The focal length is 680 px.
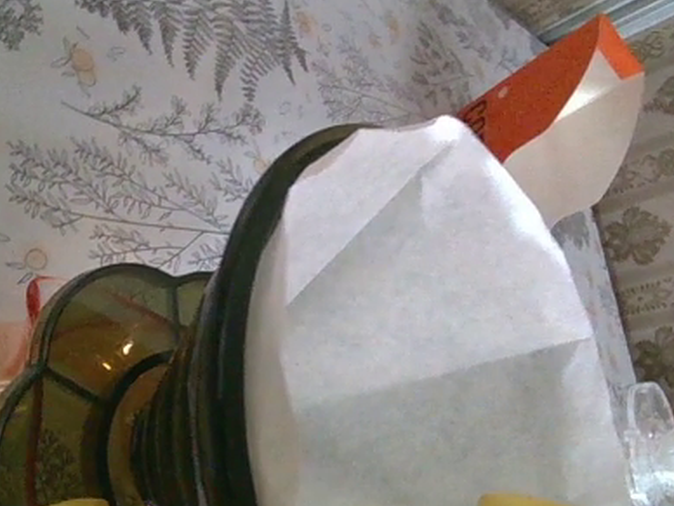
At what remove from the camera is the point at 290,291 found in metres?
0.082

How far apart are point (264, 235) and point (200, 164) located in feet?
0.804

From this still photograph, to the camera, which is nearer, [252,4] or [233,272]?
[233,272]

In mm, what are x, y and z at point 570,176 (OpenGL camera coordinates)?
(156, 51, -470)

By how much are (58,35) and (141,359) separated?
18.2 cm

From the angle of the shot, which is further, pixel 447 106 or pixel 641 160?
pixel 641 160

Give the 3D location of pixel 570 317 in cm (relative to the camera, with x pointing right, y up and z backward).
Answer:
(4.7, -1.3, -14.2)

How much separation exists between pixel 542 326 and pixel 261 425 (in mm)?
74

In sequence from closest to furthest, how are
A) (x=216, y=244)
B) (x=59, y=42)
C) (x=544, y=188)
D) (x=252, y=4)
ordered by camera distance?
(x=59, y=42), (x=216, y=244), (x=252, y=4), (x=544, y=188)

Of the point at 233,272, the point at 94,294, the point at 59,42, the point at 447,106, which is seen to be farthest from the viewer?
the point at 447,106

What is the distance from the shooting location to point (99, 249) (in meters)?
0.263

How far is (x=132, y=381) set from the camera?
151mm

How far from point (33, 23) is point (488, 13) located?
529 millimetres

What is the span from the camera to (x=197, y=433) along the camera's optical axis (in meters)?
0.083

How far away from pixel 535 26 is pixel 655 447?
0.607 metres

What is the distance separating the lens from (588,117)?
460 millimetres

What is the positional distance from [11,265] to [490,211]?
17.7 centimetres

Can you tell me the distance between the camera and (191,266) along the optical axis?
29.9cm

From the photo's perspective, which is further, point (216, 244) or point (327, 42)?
point (327, 42)

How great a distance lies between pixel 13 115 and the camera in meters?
0.250

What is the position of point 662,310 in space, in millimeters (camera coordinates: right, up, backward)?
(361, -65, -780)

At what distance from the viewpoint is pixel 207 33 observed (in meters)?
0.353

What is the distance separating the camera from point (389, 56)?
0.505 m
